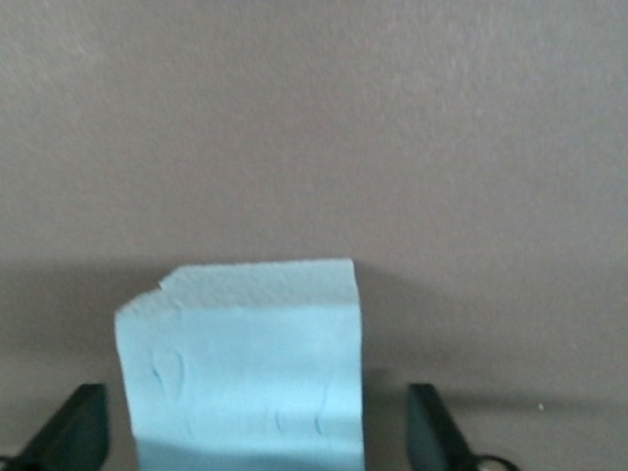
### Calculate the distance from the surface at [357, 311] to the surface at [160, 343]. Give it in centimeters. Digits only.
4.7

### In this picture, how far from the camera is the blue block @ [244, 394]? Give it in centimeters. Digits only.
12.5

